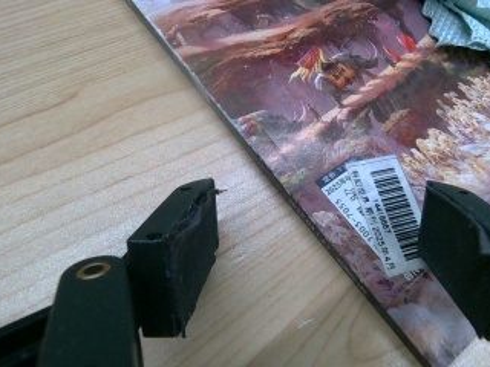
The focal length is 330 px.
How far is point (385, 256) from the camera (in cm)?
10.3
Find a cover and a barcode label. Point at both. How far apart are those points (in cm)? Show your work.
Cover: at (329, 83), depth ≈ 13.1 cm
Barcode label: at (382, 187), depth ≈ 11.3 cm
Gap across the image ≈ 4.4 cm
Depth gap = 13.1 - 11.3 = 1.8 cm
Distance = √(gap across the image² + depth gap²) = √(4.4² + 1.8²) = 4.8 cm
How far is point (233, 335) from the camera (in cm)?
9.3
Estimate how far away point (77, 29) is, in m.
0.138
